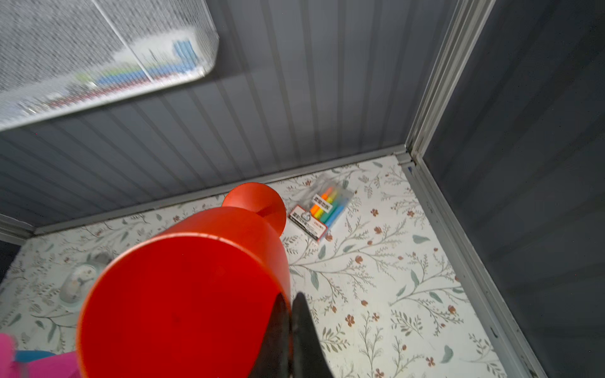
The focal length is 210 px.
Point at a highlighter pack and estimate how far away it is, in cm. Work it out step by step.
Location: (318, 210)
Endpoints: (303, 230), (339, 184)
Size in pixels = sqrt((339 - 303)^2 + (230 - 184)^2) = 58 px
Real size ≈ 14.1 cm
Depth = focal length * real size / size in pixels = 210 * 14.1 / 58 = 51.1 cm
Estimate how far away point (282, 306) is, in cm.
7.8
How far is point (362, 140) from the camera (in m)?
0.559
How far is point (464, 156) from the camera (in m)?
0.421
